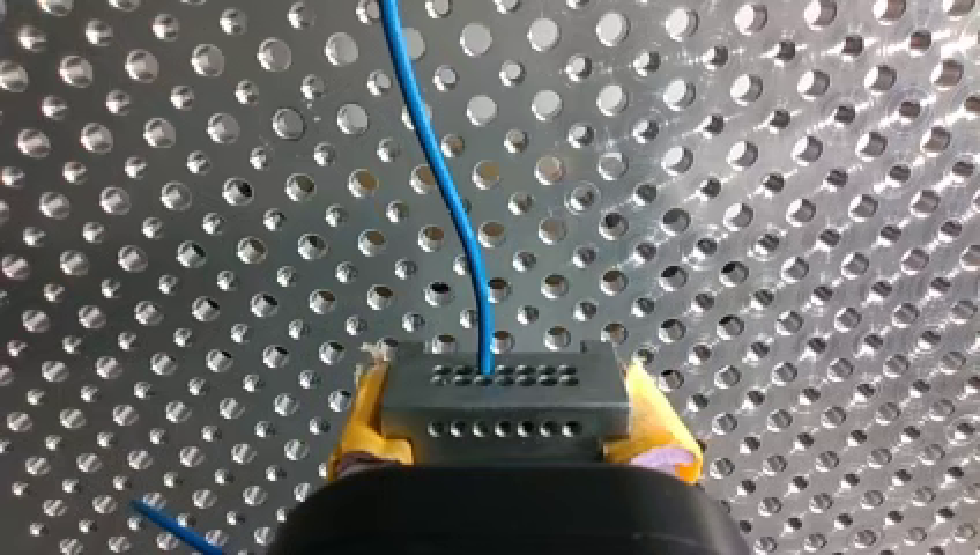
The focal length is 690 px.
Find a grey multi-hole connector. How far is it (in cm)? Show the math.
Position in the image: (535, 412)
Edge pixels: (382, 405), (627, 401)
Size in pixels = √((627 − 382)² + (405 − 401)²) = 245 px
Physical size ≈ 4.3 cm
Distance from the camera = focal length × physical size ÷ size in pixels = 690 × 4.3 ÷ 245 = 12.1 cm
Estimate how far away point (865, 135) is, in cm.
22.4
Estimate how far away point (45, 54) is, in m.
0.208
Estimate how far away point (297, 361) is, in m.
0.250
